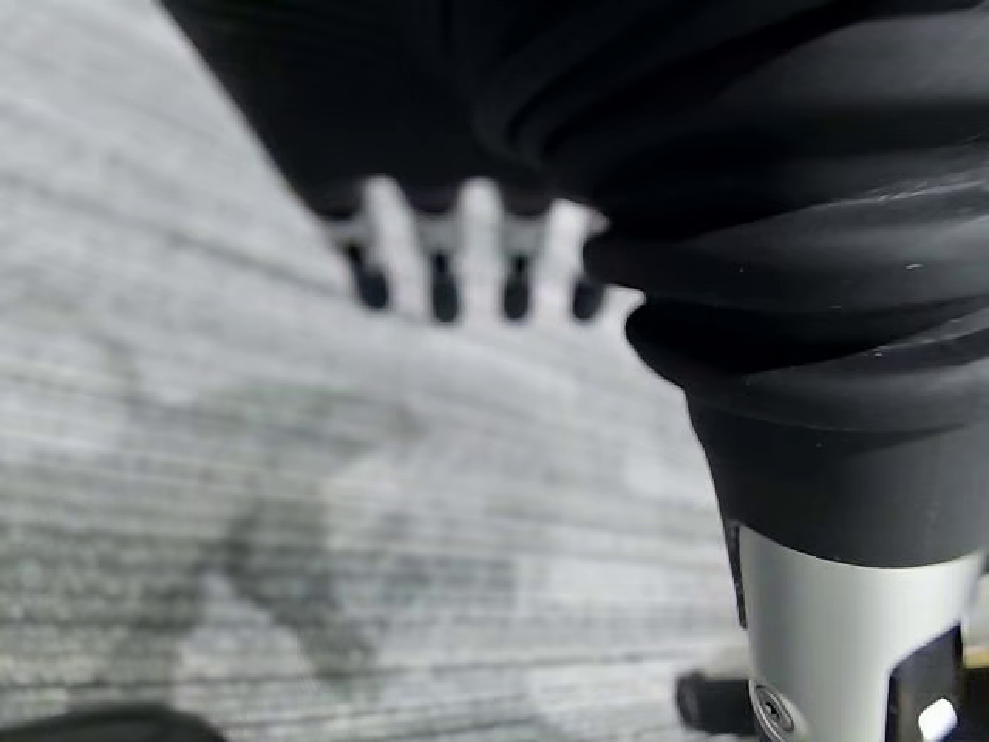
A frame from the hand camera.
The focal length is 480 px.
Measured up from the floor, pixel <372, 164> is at 20.9 centimetres.
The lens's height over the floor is 27.4 centimetres.
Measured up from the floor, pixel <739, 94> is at 26.2 centimetres.
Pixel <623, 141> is 24.9 centimetres above the floor.
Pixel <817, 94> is 26.8 centimetres above the floor.
